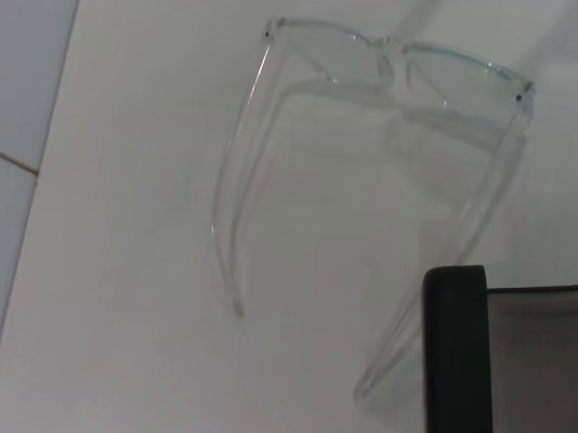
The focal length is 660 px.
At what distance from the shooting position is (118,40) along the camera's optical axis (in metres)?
0.464

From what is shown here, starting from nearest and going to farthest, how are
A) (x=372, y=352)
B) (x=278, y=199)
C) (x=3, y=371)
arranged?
(x=372, y=352) < (x=278, y=199) < (x=3, y=371)

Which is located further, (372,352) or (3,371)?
(3,371)

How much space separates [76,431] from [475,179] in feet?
0.821

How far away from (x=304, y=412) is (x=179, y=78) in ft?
0.746

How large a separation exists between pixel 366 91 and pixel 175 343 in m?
0.166

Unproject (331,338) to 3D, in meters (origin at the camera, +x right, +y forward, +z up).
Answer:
(0.020, 0.304, -0.056)

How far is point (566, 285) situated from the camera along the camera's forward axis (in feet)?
0.861

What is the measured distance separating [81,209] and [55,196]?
0.028 m

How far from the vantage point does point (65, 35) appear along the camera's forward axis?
49.9cm

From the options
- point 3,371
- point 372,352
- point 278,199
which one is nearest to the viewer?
point 372,352

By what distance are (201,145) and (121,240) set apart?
0.244 ft

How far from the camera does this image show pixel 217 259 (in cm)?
35.3

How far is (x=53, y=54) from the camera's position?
1.604 feet

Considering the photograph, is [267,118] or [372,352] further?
[267,118]

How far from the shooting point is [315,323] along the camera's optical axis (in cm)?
31.0

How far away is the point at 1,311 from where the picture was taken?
1.408 feet

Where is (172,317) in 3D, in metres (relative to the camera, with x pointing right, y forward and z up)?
(-0.063, 0.355, -0.055)

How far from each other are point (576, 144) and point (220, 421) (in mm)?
205

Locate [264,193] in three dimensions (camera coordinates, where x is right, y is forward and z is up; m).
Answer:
(-0.013, 0.352, 0.013)

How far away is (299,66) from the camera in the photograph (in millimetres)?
372

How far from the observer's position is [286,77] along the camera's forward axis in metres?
0.374
